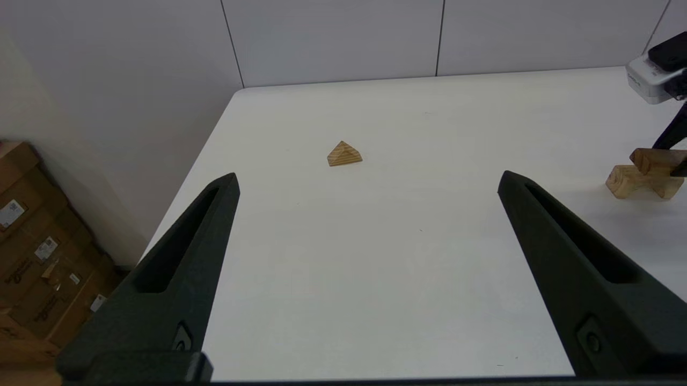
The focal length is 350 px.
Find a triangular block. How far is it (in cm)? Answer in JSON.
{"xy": [344, 154], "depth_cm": 49.3}
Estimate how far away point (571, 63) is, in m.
0.697
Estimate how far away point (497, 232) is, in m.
0.387
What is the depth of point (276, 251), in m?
0.382
